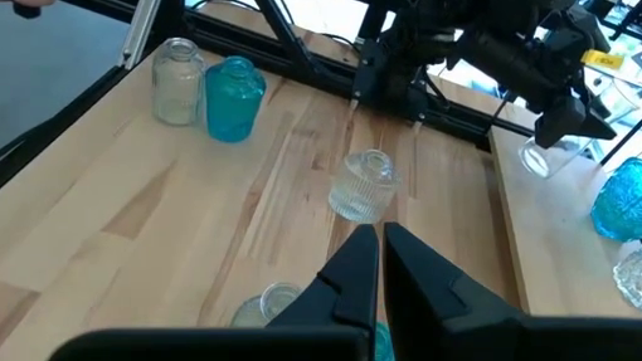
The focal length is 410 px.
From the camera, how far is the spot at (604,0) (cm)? 186.4 centimeters
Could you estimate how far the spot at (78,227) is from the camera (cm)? 38.8 centimeters
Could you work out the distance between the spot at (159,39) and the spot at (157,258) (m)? 0.373 meters
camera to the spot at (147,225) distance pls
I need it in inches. 16.1 inches
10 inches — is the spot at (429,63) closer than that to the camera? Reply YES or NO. NO
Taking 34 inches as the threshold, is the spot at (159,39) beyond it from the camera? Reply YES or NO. NO
